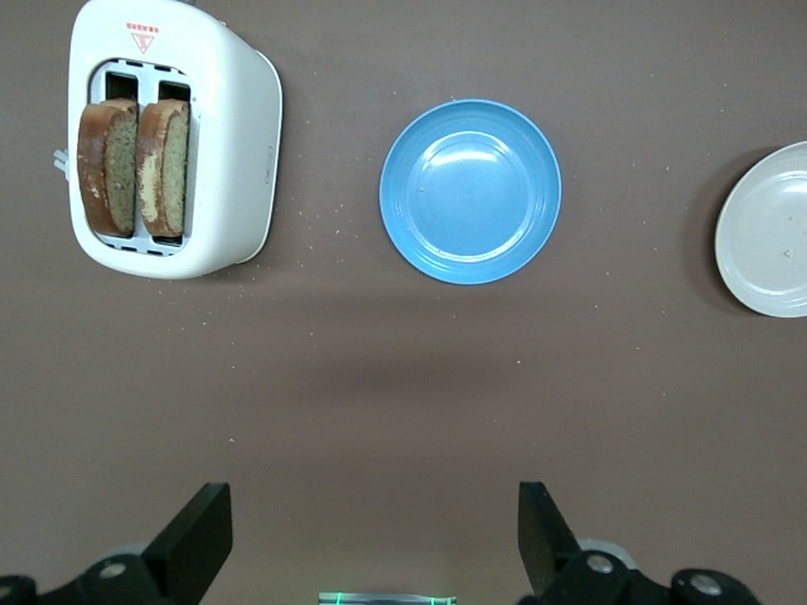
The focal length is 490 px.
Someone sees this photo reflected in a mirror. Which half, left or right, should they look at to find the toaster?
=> Right
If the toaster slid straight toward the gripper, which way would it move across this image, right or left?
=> Right
